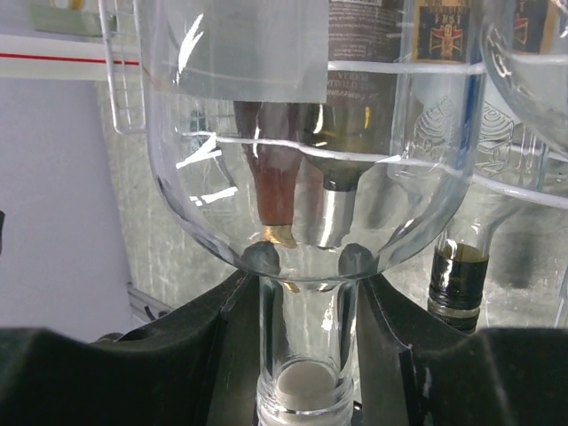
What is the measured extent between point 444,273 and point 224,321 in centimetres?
15.8

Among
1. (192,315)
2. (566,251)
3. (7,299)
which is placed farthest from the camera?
(7,299)

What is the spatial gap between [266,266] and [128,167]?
0.722 metres

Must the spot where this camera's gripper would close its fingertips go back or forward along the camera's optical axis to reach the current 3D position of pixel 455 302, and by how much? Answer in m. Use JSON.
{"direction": "forward", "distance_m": 0.053}

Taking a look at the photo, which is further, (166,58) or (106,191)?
(106,191)

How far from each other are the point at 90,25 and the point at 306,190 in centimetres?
70.8

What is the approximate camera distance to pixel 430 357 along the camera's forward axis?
0.140ft

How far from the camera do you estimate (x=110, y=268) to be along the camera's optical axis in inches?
34.52

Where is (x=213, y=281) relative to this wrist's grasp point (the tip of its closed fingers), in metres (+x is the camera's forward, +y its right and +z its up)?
(0.419, -0.111, -0.081)

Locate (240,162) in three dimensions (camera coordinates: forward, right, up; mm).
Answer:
(108, -12, 14)

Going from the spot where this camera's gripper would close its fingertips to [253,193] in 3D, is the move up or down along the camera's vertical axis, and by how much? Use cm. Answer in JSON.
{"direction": "up", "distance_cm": 2.3}

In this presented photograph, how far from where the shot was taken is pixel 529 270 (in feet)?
0.721

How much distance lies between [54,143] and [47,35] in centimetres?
23.4

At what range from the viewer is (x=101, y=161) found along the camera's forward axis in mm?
863

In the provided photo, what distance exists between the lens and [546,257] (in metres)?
0.210

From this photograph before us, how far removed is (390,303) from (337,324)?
0.137ft

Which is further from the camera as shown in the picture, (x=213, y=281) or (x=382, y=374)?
(x=213, y=281)

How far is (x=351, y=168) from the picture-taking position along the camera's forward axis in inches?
4.19

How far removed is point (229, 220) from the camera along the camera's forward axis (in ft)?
0.362

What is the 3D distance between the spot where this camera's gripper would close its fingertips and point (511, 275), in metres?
0.157

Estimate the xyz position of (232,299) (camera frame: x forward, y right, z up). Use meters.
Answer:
(0.096, -0.012, -0.021)

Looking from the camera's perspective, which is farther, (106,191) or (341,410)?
(106,191)

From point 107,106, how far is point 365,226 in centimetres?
80.7

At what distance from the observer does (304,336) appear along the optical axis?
0.126 m

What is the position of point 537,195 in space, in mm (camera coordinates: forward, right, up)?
(208, 147, 10)

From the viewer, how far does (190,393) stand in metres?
0.065

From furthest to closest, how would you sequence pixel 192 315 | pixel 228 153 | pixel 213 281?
pixel 213 281
pixel 228 153
pixel 192 315
